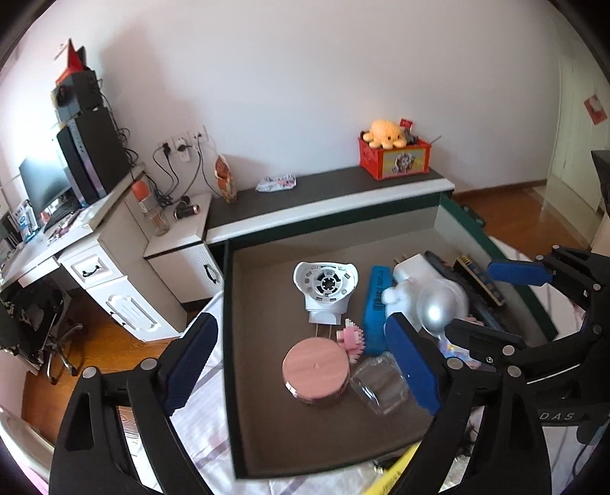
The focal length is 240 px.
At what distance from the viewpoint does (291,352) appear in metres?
0.152

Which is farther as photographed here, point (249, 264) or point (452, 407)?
point (249, 264)

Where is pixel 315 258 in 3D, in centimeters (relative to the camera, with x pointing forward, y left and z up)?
(28.9, -1.9, -1.0)

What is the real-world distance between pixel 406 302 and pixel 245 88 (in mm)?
1079

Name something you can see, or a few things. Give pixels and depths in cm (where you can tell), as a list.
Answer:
- striped bedsheet (198, 430): 15.2 cm
- dark-topped low cabinet (324, 190): 103.9 cm
- blue bar (377, 304): 21.1 cm
- dark-rimmed box (228, 342): 17.1 cm
- white desk (88, 243)
- pink round tin (316, 371): 14.0 cm

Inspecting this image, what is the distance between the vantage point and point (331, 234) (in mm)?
276

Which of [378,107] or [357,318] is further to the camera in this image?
[378,107]

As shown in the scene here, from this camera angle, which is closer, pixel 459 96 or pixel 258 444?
pixel 258 444

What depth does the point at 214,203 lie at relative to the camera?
1114 millimetres

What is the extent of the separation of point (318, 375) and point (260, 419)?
0.079 m

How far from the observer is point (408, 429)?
0.134 meters

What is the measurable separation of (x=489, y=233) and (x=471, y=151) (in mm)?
599

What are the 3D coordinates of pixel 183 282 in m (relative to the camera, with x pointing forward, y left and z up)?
(1.001, 0.546, -0.148)

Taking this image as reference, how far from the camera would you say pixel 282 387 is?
180 millimetres

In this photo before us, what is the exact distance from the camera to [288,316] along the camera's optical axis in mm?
234

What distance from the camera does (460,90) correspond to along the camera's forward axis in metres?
0.941

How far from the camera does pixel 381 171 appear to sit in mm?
1025

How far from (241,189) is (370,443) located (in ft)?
3.929
